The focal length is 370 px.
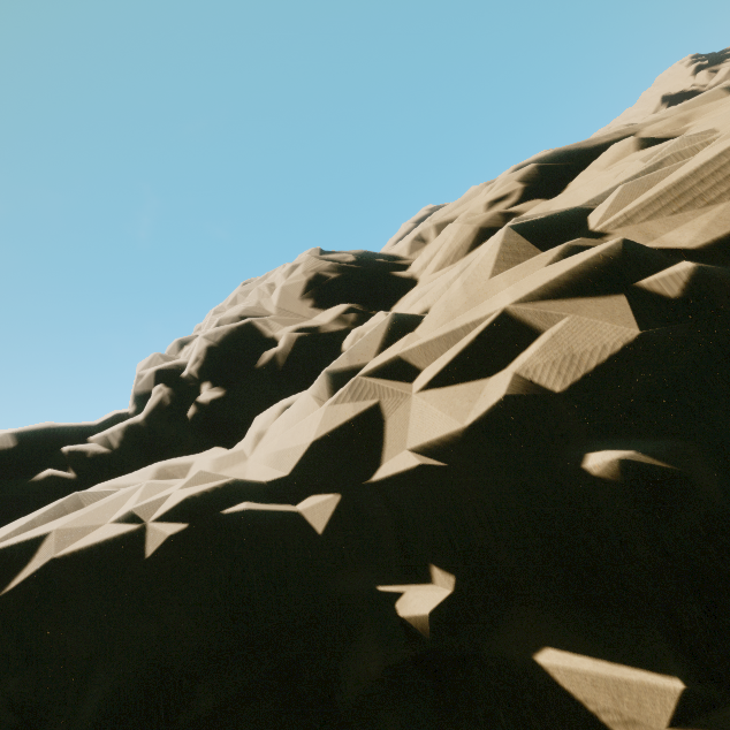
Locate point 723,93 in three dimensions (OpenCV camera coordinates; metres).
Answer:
(8.94, -6.76, 9.21)

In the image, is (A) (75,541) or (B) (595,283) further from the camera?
(A) (75,541)

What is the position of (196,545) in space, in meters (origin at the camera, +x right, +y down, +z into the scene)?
(-1.58, 1.69, 3.44)

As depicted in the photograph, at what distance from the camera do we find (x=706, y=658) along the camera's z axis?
7.61 ft

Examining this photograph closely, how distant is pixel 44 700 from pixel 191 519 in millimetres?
1645

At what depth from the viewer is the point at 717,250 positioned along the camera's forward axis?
2923 mm

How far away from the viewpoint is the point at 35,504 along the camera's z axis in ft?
27.3

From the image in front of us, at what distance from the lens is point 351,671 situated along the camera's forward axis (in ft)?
10.7

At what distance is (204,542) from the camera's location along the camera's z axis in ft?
11.4

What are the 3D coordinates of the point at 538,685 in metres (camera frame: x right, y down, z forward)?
(1.23, 2.28, 2.61)

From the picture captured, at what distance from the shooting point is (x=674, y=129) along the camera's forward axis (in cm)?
908

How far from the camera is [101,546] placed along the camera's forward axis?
11.5ft

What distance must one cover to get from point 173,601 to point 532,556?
3.08 m

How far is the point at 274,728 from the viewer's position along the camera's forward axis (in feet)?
11.1

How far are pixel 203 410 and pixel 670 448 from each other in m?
9.16

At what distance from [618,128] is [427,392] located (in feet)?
39.9

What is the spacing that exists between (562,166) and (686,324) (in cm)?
992

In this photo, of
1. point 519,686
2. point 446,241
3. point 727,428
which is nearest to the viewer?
point 727,428

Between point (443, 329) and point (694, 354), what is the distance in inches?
78.0

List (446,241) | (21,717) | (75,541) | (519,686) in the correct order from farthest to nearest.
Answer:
(446,241), (75,541), (21,717), (519,686)

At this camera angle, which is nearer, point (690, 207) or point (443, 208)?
point (690, 207)

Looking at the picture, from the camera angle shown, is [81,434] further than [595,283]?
Yes

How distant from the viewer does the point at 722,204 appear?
3.14 meters
